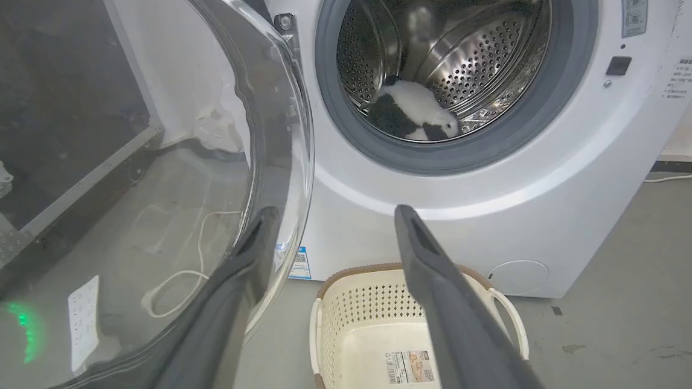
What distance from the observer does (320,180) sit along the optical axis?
0.49 m

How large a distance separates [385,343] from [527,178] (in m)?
0.39

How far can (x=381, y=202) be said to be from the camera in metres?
0.52

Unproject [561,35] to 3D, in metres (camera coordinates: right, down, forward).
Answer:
(0.257, -0.190, 0.345)

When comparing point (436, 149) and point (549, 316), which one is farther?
point (549, 316)

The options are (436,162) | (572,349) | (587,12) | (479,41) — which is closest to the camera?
(587,12)

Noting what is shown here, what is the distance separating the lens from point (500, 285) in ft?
1.93

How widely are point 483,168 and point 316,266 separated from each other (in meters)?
0.38

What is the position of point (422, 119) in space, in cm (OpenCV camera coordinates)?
(15.8, -15.4, 61.4)

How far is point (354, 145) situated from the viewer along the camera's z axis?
0.46 m

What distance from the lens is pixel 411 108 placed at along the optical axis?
0.61 meters

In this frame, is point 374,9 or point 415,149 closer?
point 415,149

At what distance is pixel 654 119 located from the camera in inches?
14.06

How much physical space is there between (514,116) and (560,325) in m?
0.45

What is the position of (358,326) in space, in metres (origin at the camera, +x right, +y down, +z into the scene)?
(0.024, 0.265, 0.587)

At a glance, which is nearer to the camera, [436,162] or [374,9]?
[436,162]

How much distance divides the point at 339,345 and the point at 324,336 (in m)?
0.09

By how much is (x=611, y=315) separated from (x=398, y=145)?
57.3 centimetres

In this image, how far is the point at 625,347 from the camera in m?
0.54

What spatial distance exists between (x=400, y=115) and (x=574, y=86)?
305 mm

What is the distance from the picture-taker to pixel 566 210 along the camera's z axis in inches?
18.08

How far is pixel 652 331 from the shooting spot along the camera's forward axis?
553 millimetres

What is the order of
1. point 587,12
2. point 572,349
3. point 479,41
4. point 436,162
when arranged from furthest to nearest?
1. point 479,41
2. point 572,349
3. point 436,162
4. point 587,12
